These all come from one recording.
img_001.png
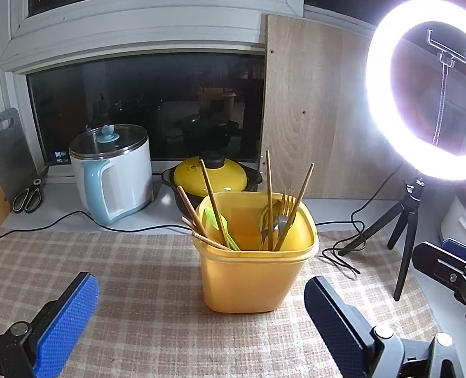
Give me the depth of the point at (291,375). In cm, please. 25.3
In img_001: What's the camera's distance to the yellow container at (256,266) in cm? 26.0
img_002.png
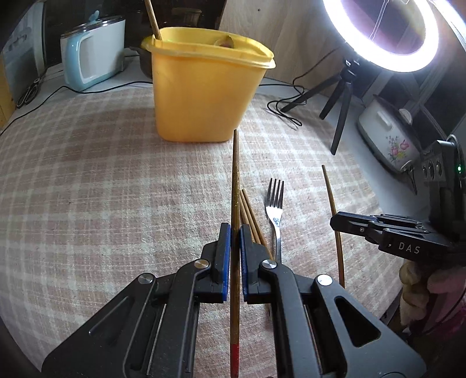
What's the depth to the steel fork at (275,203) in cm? 22.9
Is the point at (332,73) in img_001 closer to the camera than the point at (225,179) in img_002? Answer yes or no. no
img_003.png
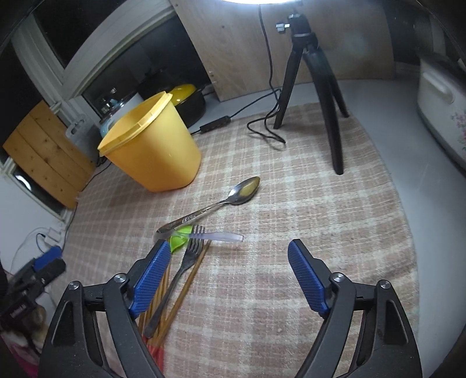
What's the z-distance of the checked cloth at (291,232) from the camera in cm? 19.2
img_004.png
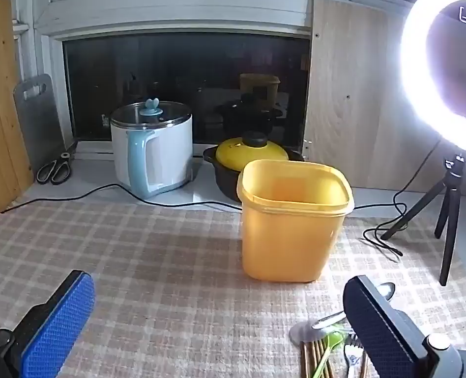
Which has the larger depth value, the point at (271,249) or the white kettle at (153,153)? white kettle at (153,153)
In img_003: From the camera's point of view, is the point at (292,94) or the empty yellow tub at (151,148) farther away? point at (292,94)
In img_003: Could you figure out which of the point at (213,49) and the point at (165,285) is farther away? point at (213,49)
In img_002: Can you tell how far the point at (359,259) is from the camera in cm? 21.6
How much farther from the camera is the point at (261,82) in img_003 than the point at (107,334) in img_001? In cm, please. 12.9
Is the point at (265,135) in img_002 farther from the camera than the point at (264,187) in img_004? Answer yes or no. no
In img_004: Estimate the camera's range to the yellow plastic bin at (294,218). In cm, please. 34.2
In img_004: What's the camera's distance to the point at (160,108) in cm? 60.6
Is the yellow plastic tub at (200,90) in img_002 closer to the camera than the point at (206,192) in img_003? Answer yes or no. yes
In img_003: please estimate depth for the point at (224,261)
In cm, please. 20.4
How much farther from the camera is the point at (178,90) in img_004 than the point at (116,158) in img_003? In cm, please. 46.2
